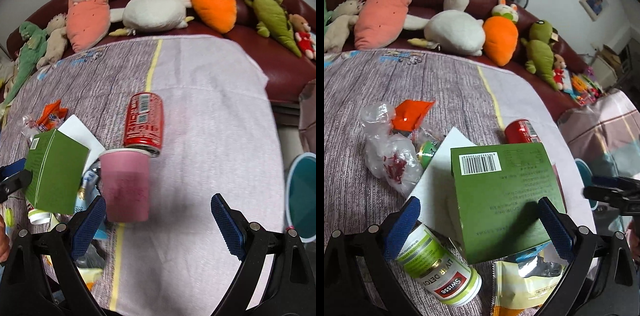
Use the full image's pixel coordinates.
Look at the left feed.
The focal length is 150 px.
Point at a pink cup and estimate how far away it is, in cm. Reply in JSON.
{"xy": [125, 185], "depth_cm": 16.9}
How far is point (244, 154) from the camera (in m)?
0.213
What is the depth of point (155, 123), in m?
0.204
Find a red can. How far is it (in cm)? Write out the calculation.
Position in the image: (143, 122)
Edge pixels: (125, 121), (163, 125)
Apparent size = √((163 - 125)² + (125 - 121)²) = 38 px
Real size ≈ 5.6 cm
Depth = focal length · real size / apparent size = 150 · 5.6 / 38 = 22.1 cm
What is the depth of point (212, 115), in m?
0.242
